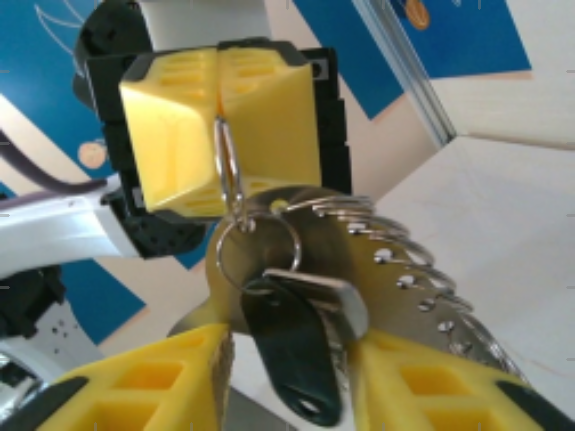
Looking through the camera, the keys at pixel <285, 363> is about 81 mm away.
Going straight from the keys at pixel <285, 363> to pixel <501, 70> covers 640 mm.
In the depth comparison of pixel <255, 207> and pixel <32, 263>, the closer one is pixel <255, 207>.
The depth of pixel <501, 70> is 554 mm.
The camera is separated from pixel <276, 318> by 76 mm.
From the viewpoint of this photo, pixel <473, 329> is 96 mm away.
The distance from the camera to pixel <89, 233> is 270 mm.
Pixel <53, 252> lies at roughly 289 mm from the camera.
